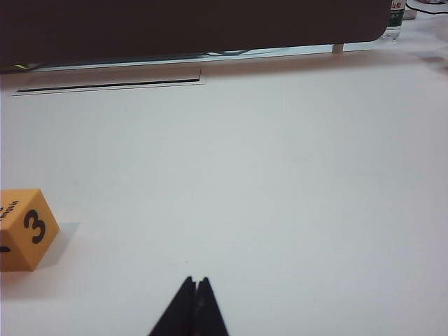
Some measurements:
the yellow block near (22,229) left/right of gripper:
left
remaining fingertip advance to the yellow block near (22,229):
126 millimeters
